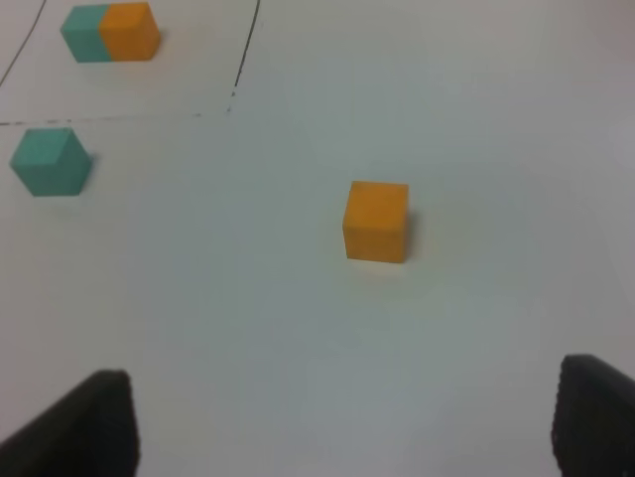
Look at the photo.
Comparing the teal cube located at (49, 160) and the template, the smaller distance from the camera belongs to the teal cube.
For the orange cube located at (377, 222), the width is 4.2 cm.
